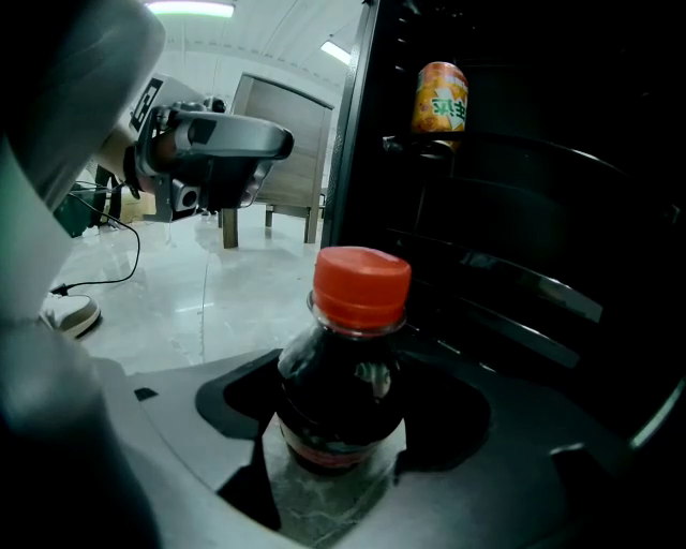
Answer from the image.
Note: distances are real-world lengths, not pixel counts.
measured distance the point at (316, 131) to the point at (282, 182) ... 34.5 centimeters
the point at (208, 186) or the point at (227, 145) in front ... The point at (227, 145)
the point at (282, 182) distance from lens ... 69.8 centimeters
